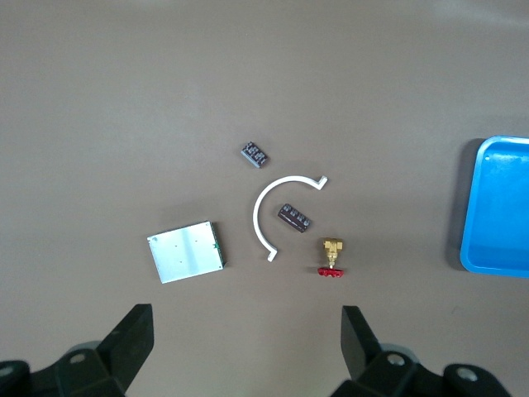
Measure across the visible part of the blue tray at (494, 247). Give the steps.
True size ≈ 26.0 cm
Edge pixels: (494, 136), (494, 274)
Size in the image = 274 − 136 = 138 px
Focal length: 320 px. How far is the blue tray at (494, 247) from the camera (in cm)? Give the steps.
Depth = focal length × true size / size in the image = 320 × 26.0 / 138 = 60.3 cm
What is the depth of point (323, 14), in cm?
60.1
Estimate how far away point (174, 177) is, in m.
0.65
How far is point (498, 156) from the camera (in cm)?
61.7
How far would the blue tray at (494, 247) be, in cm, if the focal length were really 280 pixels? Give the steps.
Depth = focal length × true size / size in the image = 280 × 26.0 / 138 = 52.8 cm
